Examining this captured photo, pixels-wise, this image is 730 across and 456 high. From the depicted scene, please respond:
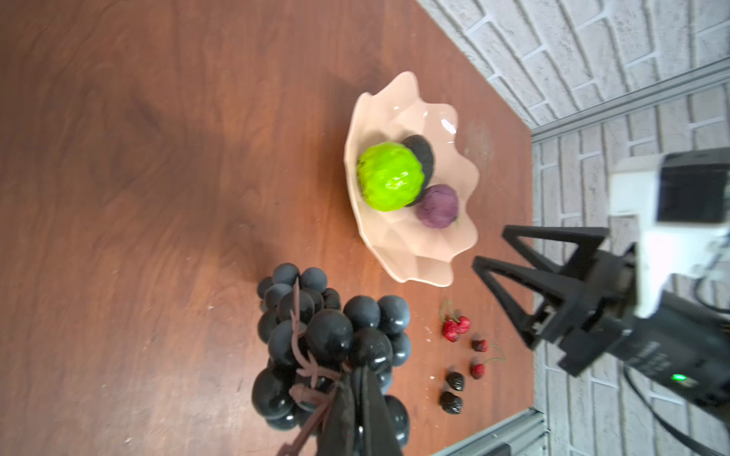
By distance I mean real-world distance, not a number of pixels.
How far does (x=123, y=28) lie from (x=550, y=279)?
390 millimetres

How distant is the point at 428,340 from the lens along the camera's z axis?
0.417 metres

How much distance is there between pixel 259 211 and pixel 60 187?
136 mm

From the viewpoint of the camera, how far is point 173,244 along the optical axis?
217 millimetres

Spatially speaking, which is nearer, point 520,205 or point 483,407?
point 483,407

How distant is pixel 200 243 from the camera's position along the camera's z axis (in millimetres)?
229

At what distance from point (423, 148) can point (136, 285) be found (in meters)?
0.334

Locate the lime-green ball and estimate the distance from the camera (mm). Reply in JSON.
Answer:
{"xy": [389, 176], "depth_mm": 284}

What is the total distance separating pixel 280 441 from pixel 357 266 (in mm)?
192

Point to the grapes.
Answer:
[315,335]

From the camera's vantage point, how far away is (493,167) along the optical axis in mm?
616

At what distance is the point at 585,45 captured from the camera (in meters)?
0.540

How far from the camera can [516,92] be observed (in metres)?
0.666

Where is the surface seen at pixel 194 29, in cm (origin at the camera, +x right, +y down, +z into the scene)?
(-15.3, -17.9, 23.7)

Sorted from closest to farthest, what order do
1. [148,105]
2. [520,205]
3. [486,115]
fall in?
[148,105] < [486,115] < [520,205]

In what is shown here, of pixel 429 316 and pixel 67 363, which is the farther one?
pixel 429 316

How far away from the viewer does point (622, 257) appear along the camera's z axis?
19.9 centimetres

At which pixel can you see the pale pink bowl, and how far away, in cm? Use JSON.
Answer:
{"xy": [415, 273], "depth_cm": 32.4}

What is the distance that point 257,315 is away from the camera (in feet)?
0.840

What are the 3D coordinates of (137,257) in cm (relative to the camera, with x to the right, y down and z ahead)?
(-17.6, 1.6, 20.2)
